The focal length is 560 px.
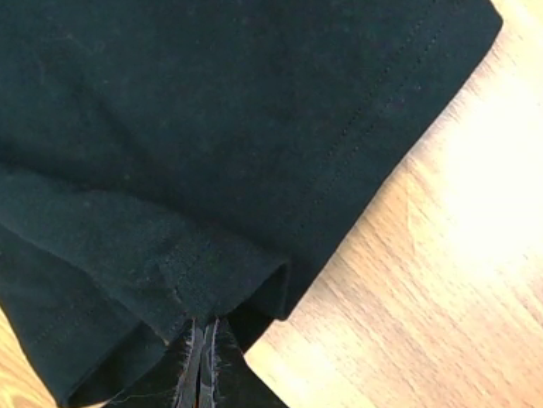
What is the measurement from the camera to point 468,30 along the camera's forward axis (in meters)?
0.177

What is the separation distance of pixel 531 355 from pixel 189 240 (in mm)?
128

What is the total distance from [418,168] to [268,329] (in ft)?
0.264

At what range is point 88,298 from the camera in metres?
0.207

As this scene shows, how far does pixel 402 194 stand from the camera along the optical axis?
0.647 feet

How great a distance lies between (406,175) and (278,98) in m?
0.051

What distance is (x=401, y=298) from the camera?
0.669 feet

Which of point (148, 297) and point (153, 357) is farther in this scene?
point (153, 357)

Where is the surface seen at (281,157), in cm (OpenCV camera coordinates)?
(0.3, -1.6, 19.5)

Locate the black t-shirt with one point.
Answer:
(126,57)

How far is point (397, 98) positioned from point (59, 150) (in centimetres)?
12.0

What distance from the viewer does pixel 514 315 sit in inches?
7.84

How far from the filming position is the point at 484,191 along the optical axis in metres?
0.193

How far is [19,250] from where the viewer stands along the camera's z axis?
0.689 ft

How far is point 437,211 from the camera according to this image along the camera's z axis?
0.645 ft

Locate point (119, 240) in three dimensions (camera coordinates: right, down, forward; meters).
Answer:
(-0.052, 0.012, 0.186)

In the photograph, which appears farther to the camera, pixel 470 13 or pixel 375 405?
pixel 375 405
